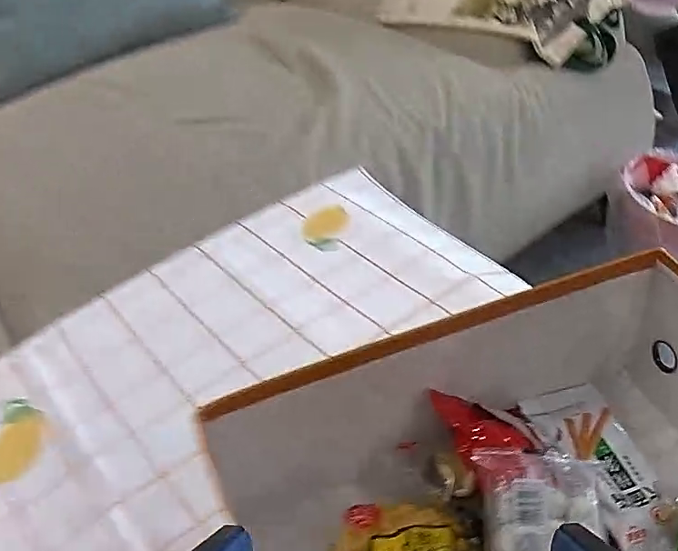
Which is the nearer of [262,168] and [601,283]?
[601,283]

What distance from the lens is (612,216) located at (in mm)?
998

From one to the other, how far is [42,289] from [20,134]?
1.170ft

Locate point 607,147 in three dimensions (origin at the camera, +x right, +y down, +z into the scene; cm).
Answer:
(41.8, -21.4, 100.7)

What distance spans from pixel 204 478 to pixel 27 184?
1.632ft

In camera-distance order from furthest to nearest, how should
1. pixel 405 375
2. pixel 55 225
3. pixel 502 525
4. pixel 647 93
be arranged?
pixel 647 93 > pixel 55 225 > pixel 405 375 > pixel 502 525

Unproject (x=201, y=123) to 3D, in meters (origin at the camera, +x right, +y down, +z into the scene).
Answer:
(-0.166, -0.185, 0.794)

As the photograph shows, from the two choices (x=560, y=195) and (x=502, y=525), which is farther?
(x=560, y=195)

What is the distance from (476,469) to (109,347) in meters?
0.33

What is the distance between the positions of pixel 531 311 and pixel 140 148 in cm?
55.0

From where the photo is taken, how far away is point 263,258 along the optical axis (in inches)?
23.65

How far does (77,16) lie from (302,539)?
92.9 centimetres

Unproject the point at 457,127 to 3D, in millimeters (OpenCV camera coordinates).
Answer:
(146, -190, 842)

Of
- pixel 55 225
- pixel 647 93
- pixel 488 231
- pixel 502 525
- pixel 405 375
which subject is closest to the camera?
pixel 502 525

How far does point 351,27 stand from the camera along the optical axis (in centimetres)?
104.7

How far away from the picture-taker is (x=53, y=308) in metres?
0.59

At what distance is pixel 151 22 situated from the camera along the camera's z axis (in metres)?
1.04

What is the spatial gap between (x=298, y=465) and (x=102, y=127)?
0.61 meters

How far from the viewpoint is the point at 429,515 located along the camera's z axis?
35.7 centimetres

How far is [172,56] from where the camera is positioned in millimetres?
975

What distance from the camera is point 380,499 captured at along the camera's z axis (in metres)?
0.38

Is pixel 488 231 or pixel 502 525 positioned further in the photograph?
pixel 488 231

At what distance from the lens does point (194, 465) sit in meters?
0.43
